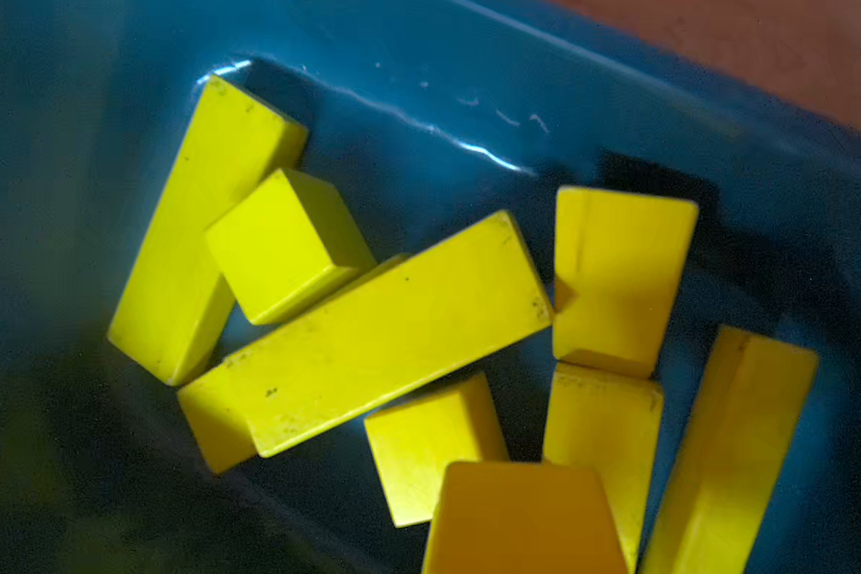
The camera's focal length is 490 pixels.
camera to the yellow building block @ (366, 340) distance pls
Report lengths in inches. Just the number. 5.2
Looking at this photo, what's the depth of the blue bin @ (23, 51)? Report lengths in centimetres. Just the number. 12.8
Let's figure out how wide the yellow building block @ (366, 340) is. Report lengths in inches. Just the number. 1.2
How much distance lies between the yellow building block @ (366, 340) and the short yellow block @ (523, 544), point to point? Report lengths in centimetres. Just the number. 7.5
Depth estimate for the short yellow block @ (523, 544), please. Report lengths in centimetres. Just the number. 7.4
